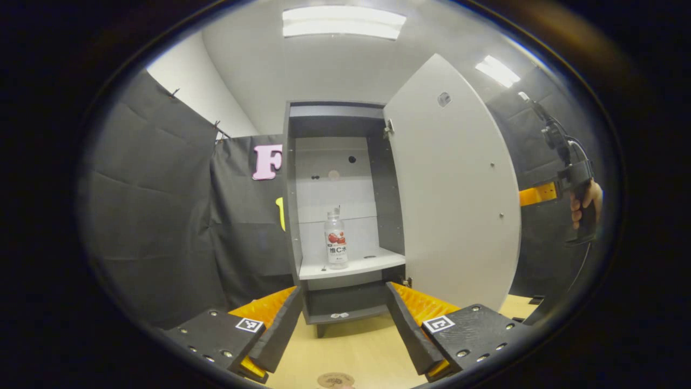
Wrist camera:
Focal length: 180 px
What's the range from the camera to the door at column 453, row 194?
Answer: Approx. 324 mm.
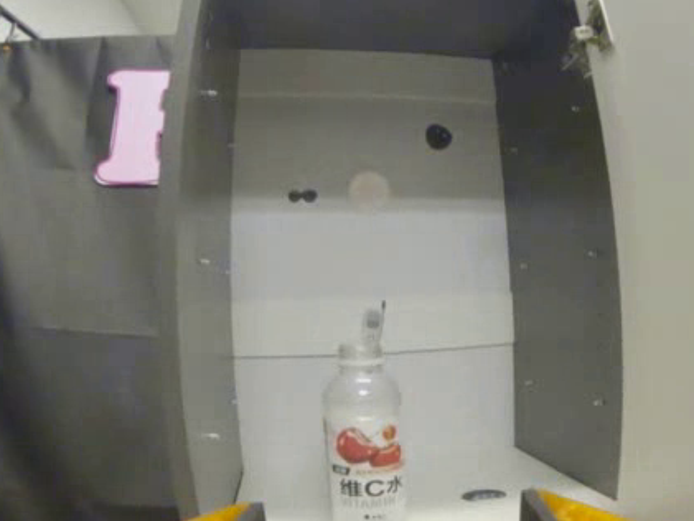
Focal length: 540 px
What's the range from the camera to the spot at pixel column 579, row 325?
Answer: Approx. 490 mm.
